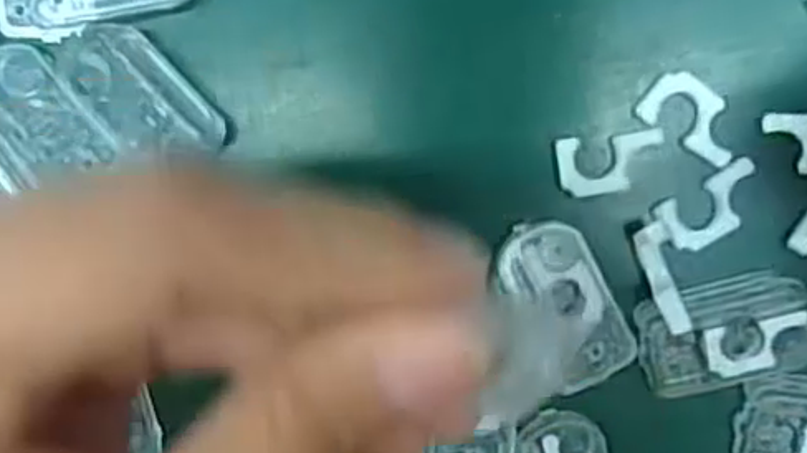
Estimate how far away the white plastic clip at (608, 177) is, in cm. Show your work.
Edges: (554, 154), (664, 142)
True size ≈ 2.3 cm
Size in the image = √((664 − 554)² + (154 − 142)²) = 111 px
Focal length ≈ 1000 px
Distance = focal length × true size ÷ size in the image = 1000 × 2.3 ÷ 111 = 20.7 cm
